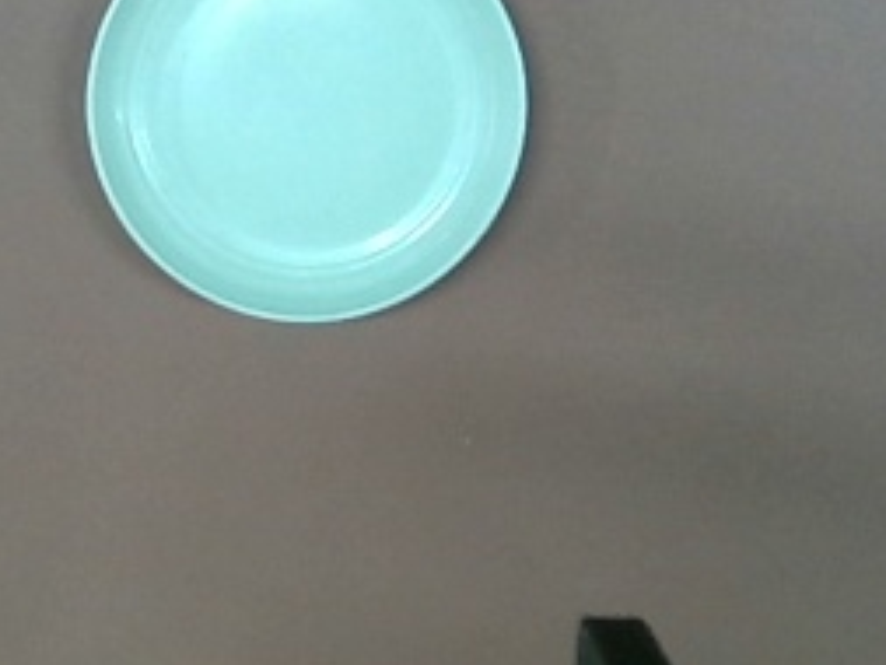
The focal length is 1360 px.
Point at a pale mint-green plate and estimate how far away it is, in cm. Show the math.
Pixel: (309, 61)
Edges: (89, 103), (527, 103)
Apparent size = 527 − 89 = 438 px
Actual size ≈ 19.8 cm
Depth = focal length × actual size ÷ apparent size = 1360 × 19.8 ÷ 438 = 61.5 cm
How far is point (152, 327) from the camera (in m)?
0.661
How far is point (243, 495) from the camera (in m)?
0.671
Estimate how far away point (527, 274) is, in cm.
64.5
